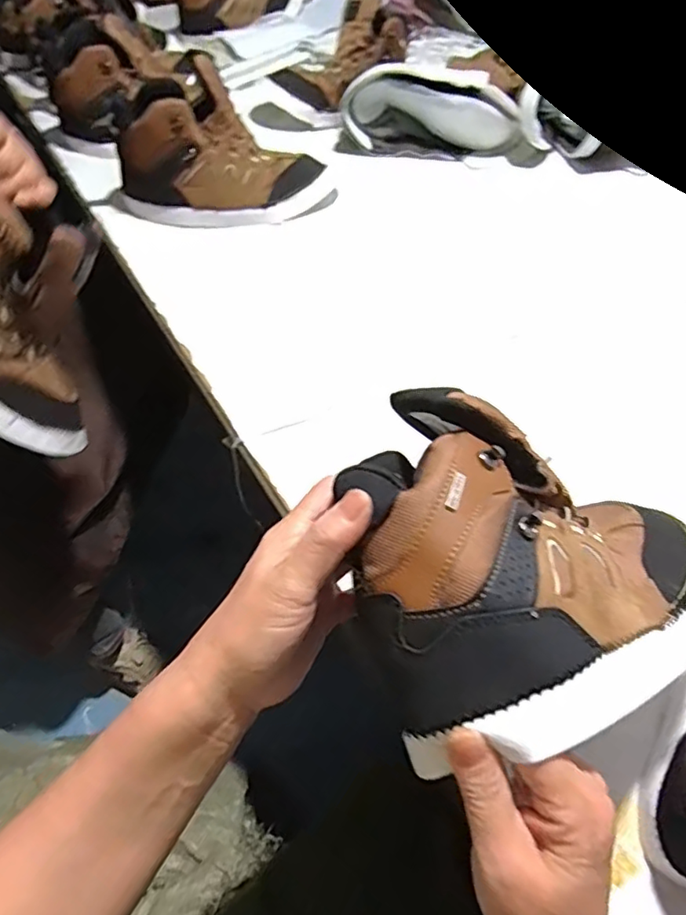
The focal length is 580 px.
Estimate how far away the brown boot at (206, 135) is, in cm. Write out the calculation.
Opposite edges: (121, 190), (335, 190)
Real span ≈ 27.3 cm
Span in pixels = 335 - 121 = 214 px
Distance from the camera = focal length · real span / span in pixels = 580 · 27.3 / 214 = 74.0 cm
